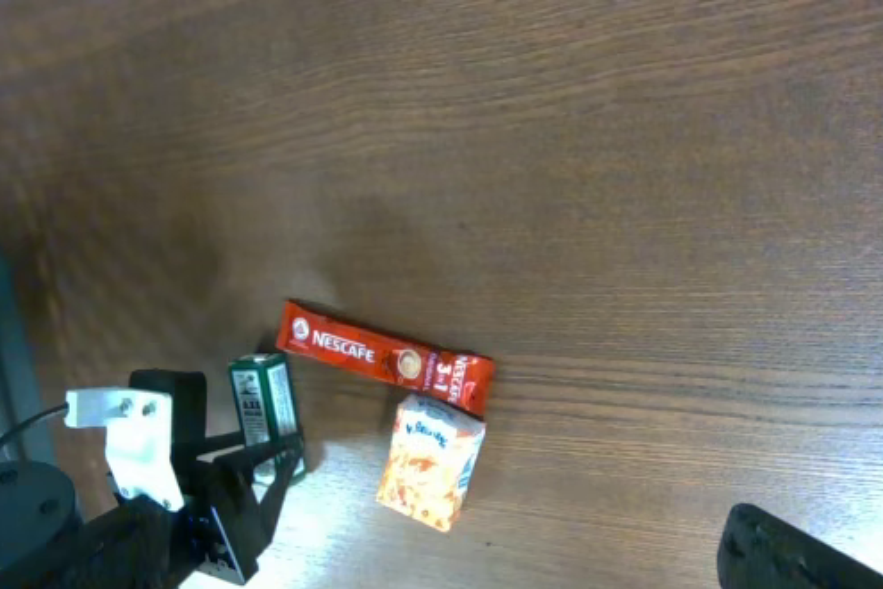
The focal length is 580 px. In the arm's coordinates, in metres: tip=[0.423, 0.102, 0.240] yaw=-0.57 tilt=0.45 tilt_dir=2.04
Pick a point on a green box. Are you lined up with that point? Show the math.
Green box: at (257, 372)
Going straight down, the gripper lands at: (617, 299)
Offset right in the picture ~ -0.228 m
Offset up in the picture ~ -0.062 m
Picture right, in the arm's axes = (cos(yaw), sin(yaw)) = (cos(-0.57), sin(-0.57)) = (0.842, -0.540)
Picture up, in the arm's axes = (-sin(yaw), cos(yaw)) = (0.540, 0.842)
Move = offset right * picture right + offset up * picture up = -0.228 * (0.842, -0.540) + (-0.062) * (0.540, 0.842) = (-0.225, 0.071) m
New position = tip + move = (0.423, 0.102) + (-0.225, 0.071) = (0.198, 0.173) m
Length of the move = sqrt((-0.225)**2 + 0.071**2) = 0.236 m
Lined up (within 0.02 m)? 0.236 >= 0.02, so no
